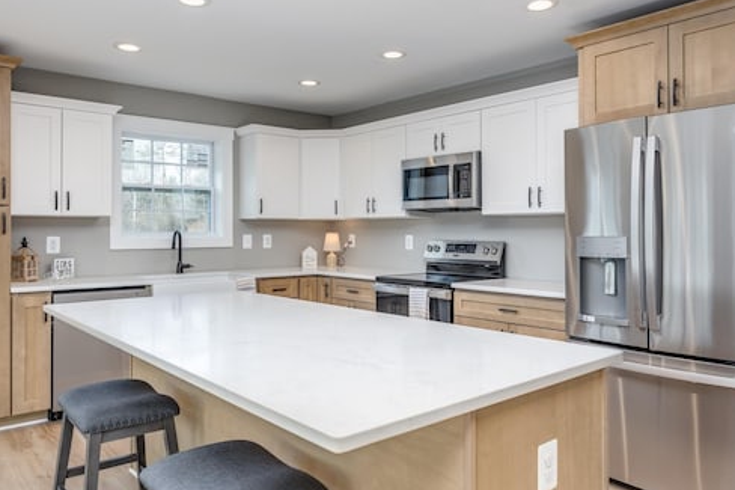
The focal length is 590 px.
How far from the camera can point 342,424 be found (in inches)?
43.2

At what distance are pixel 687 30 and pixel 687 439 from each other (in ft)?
6.04

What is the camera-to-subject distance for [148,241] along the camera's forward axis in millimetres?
4752

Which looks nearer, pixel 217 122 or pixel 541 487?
pixel 541 487

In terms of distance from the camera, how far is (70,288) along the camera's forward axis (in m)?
3.79

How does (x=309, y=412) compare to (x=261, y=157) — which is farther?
(x=261, y=157)

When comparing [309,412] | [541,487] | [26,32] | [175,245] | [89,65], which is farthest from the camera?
[175,245]

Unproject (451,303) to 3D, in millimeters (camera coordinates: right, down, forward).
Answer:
(546, 383, 3856)

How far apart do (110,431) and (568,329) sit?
212 centimetres

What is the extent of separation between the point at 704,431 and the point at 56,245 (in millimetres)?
4165

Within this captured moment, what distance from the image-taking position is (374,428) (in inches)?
42.7

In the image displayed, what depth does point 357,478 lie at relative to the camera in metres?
1.70

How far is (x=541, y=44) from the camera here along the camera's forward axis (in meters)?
3.60

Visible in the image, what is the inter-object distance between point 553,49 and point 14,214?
3.63 meters

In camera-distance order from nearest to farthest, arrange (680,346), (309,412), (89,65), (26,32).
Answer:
1. (309,412)
2. (680,346)
3. (26,32)
4. (89,65)

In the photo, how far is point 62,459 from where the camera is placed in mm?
2341

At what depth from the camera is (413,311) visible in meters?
4.08

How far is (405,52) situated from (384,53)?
139 mm

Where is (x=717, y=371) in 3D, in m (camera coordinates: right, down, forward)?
(1.45, 0.52, 2.45)

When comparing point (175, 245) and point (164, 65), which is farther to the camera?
point (175, 245)

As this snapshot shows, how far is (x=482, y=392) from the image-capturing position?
4.24ft

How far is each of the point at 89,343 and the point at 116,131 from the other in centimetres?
167

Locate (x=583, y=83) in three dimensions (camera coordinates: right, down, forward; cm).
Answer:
(115, -86, 312)
